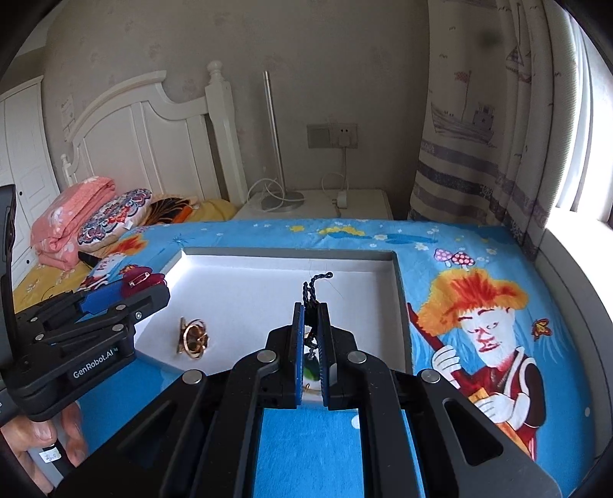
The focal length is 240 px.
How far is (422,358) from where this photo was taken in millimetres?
183

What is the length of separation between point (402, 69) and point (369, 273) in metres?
0.740

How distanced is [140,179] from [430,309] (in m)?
1.279

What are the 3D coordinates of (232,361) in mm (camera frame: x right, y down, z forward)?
(-72, 103, 200)

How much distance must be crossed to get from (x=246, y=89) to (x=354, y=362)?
915mm

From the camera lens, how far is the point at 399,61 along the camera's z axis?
1.793ft

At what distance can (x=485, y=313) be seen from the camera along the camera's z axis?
0.205 m

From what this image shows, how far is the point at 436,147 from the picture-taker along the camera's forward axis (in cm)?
46.9

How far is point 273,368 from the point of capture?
2.94 inches

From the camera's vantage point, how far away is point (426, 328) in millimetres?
209

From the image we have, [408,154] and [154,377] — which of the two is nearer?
[154,377]

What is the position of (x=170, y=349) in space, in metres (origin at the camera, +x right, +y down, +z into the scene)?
(-0.149, 0.104, 0.210)

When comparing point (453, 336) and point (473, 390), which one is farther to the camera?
point (453, 336)

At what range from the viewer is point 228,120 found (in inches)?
28.45

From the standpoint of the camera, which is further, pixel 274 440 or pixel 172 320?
pixel 172 320

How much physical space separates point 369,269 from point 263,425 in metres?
0.204

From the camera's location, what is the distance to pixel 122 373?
181mm

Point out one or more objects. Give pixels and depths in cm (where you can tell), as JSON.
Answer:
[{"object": "red brooch", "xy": [143, 281], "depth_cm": 16.0}, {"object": "white tray", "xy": [399, 290], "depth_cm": 22.2}, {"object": "dark braided cord", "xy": [312, 295]}, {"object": "gold ornament", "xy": [194, 338], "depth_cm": 20.8}, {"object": "patterned curtain", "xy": [479, 125], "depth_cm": 36.6}, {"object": "white headboard", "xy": [145, 130], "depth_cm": 77.3}]
